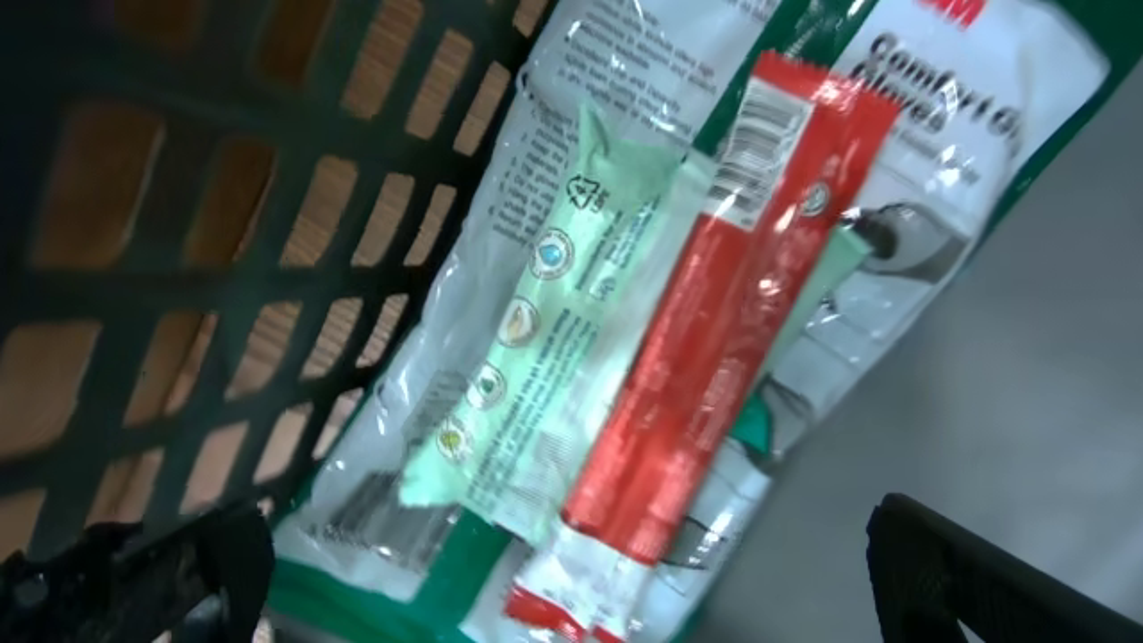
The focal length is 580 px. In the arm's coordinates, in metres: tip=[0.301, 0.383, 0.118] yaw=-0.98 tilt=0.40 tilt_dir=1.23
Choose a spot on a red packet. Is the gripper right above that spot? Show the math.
Red packet: pixel (717, 340)
Going straight down, the gripper lands at: (616, 436)
Gap right in the picture ≈ 0.023 m
Gap up in the picture ≈ 0.025 m
Picture right, in the arm's axes = (cos(yaw), sin(yaw)) = (cos(-0.98), sin(-0.98)) = (0.557, -0.830)
Picture up, in the arm's axes = (-sin(yaw), cos(yaw)) = (0.830, 0.557)
Move = gap right × picture right + gap up × picture up = 0.023 × (0.557, -0.830) + 0.025 × (0.830, 0.557) = (0.034, -0.005) m
Target = tip + move = (0.301, 0.383) + (0.034, -0.005) = (0.335, 0.378) m
Length of the move = √(0.034² + (-0.005)²) = 0.034 m
Lined up (within 0.02 m)? 0.034 ≥ 0.02, so no
